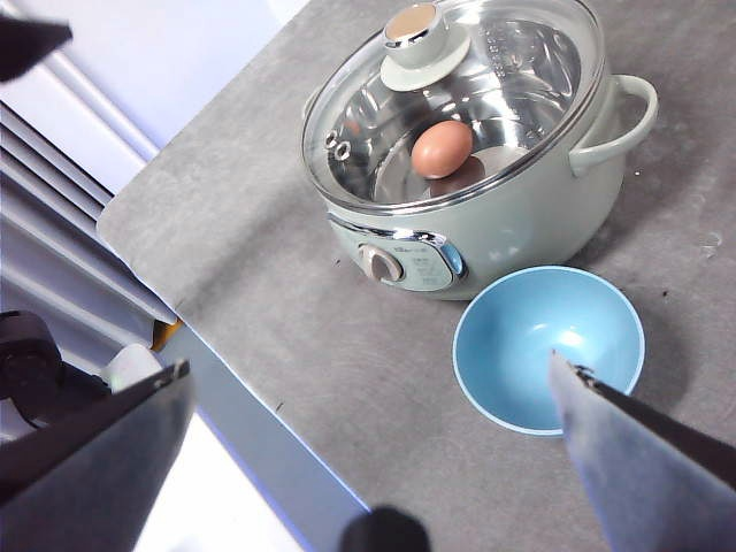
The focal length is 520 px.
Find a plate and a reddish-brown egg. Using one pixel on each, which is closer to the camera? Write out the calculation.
Plate: at (547, 345), depth ≈ 38.4 cm
Reddish-brown egg: at (443, 148), depth ≈ 44.2 cm
Comparison: 38.4 < 44.2
Answer: plate
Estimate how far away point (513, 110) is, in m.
0.47
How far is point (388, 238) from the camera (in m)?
0.37
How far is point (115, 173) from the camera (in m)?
1.43
